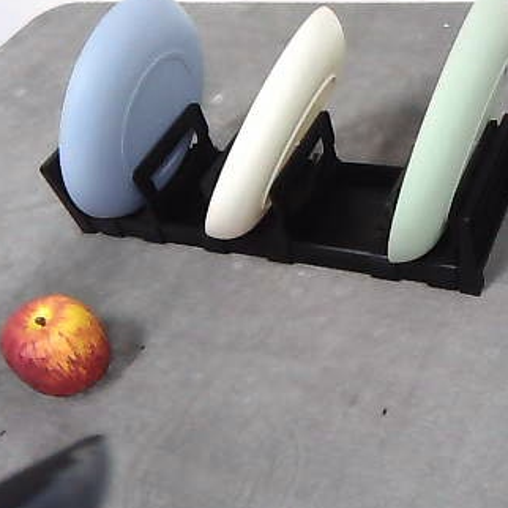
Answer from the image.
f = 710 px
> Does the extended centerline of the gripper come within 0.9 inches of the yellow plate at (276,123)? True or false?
false
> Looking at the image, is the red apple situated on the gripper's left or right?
left
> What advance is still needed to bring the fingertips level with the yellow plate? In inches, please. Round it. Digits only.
15
